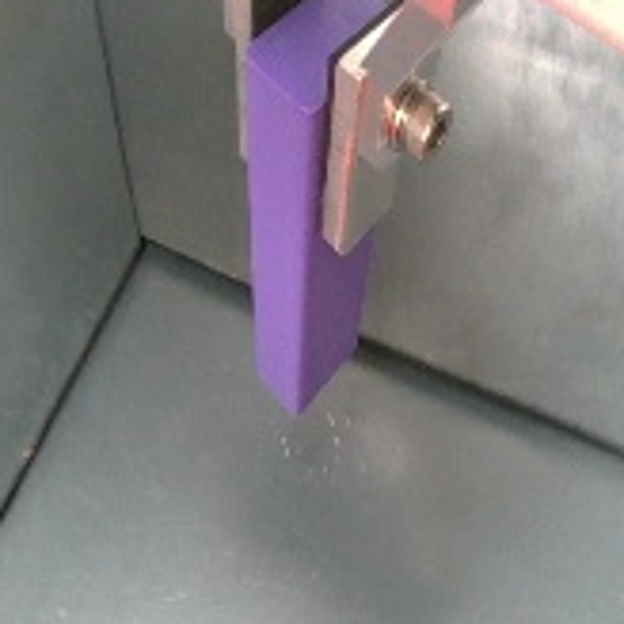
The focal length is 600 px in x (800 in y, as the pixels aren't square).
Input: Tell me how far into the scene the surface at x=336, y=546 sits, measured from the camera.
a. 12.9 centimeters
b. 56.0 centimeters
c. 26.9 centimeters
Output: c
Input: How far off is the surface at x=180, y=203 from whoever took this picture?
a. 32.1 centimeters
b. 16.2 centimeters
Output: a
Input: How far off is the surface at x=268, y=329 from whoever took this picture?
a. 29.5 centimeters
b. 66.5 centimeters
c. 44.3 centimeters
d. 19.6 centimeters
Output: d
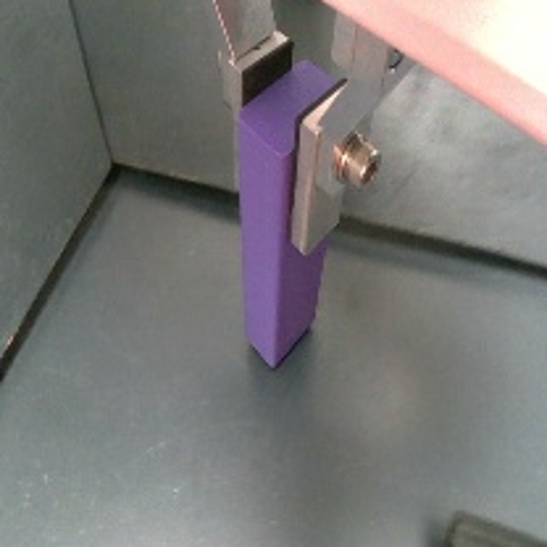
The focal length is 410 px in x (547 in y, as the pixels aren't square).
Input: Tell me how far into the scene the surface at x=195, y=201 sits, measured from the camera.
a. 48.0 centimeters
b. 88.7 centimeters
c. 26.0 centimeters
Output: c
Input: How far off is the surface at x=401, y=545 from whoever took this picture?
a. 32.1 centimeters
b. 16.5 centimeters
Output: b
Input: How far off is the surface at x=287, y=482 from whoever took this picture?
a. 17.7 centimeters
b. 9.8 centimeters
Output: a
